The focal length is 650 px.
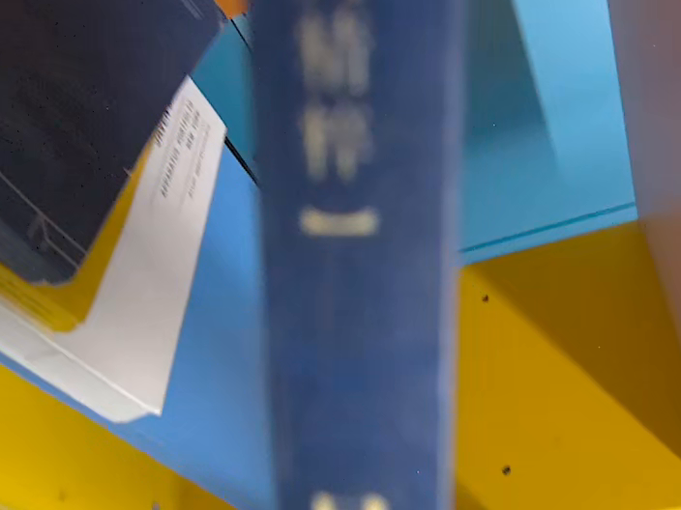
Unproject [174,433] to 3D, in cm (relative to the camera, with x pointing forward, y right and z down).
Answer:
(33.0, -8.2, 8.3)

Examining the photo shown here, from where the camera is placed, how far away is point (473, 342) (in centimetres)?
48.8

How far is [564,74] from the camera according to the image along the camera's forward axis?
0.527 metres

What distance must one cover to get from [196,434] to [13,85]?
19.8 cm

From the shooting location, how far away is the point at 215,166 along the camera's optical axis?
36.6 cm

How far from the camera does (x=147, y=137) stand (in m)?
0.248

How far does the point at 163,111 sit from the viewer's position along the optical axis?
25.6cm

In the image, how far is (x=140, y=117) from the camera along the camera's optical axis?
24.7 cm

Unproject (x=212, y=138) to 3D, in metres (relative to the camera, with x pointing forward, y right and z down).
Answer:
(0.369, -0.071, -0.061)

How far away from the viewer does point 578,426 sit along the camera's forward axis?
0.417 metres

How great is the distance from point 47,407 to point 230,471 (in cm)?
14.1

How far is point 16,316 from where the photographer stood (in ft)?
0.754

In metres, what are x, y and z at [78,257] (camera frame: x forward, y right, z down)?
(0.216, -0.085, 0.001)

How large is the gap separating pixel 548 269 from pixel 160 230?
30.5 centimetres

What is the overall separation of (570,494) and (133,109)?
0.327 meters

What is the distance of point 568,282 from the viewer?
1.570 ft
